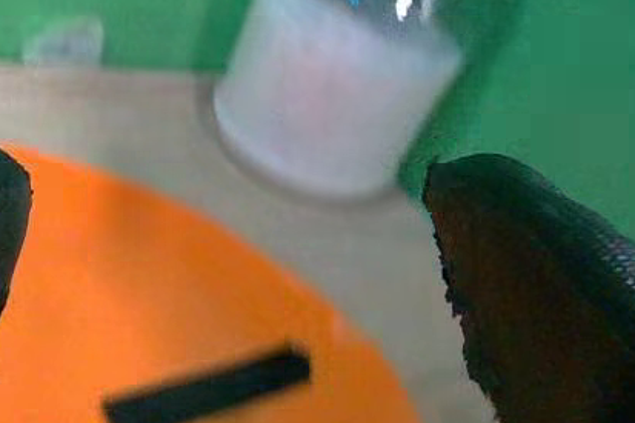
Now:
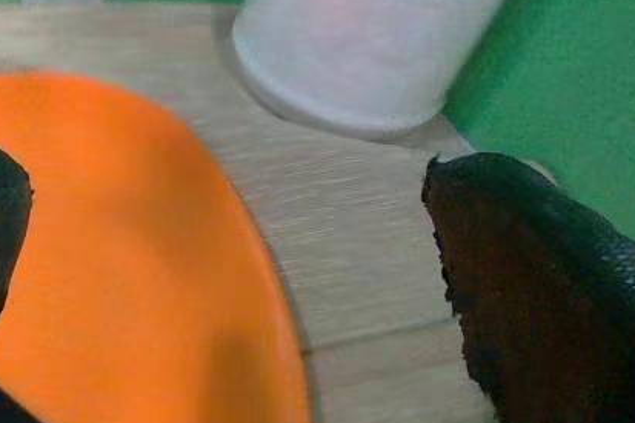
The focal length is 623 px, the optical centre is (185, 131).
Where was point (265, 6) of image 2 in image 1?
[244, 80]
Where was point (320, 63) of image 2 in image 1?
[292, 133]
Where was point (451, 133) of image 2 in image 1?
[403, 198]
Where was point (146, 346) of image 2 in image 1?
[140, 376]
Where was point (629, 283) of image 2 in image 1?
on the gripper
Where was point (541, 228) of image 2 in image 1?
on the gripper
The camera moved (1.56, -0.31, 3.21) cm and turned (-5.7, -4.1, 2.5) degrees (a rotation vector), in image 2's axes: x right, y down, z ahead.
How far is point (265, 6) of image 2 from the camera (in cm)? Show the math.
In image 1: (244, 80)
Lens distortion: small
Corrected for the turn = (244, 80) rotated by (5.7, 4.1, -2.5) degrees = (287, 13)
Disparity in x = 287 - 265 = 22 px
Pixels from centre = 287 - 185 = 102 px
Depth = (focal length * move right - pixels from centre * move ahead) / disparity = (623 * 1.56 - 102 * 3.21) / 22 = (971.88 - 327.42) / 22 = 644.46 / 22 = 29.3 cm
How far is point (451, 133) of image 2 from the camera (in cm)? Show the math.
In image 1: (403, 198)
Lens distortion: small
Corrected for the turn = (403, 198) rotated by (5.7, 4.1, -2.5) degrees = (455, 126)
Disparity in y = 126 - 133 = -7 px, too small to triangulate
Depth ≈ 32.3 cm
